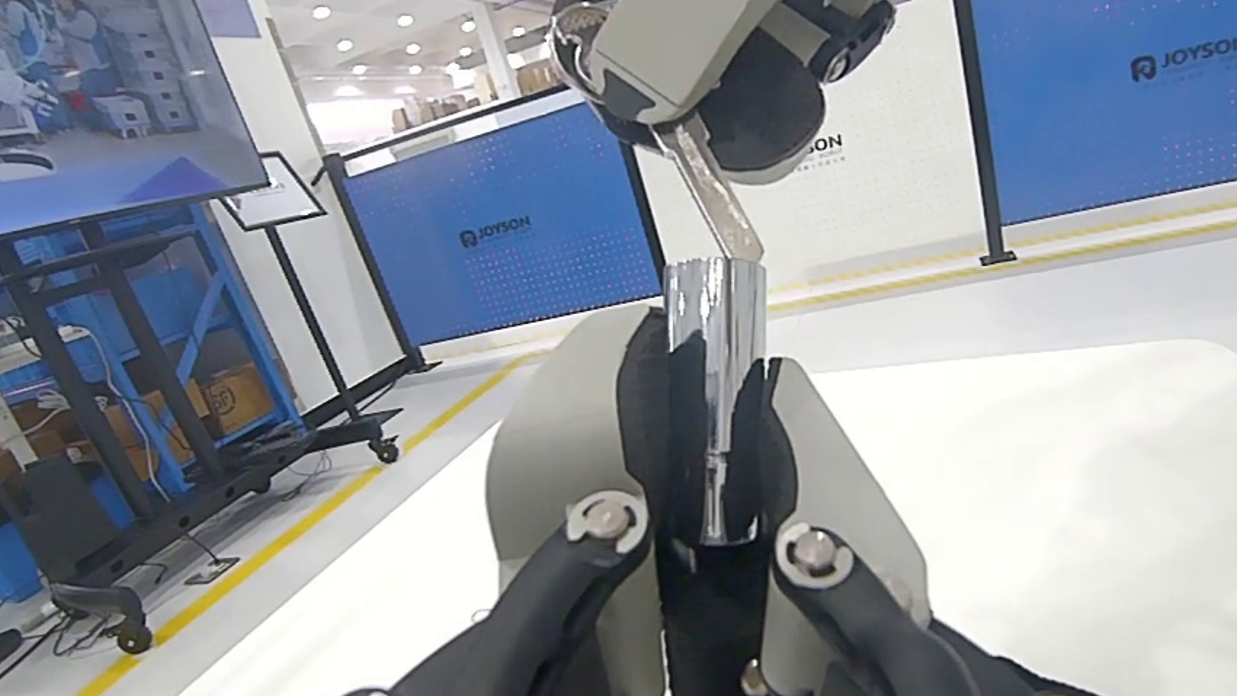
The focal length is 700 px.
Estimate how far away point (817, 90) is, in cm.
14.6
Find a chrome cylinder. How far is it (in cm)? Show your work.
Pixel: (714, 301)
Edges: (715, 257), (715, 545)
Apparent size = 545 - 257 = 288 px
Real size: about 5.0 cm
Depth = focal length * real size / apparent size = 700 * 5.0 / 288 = 12.2 cm
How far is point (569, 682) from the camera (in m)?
0.077
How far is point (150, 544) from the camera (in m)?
1.968
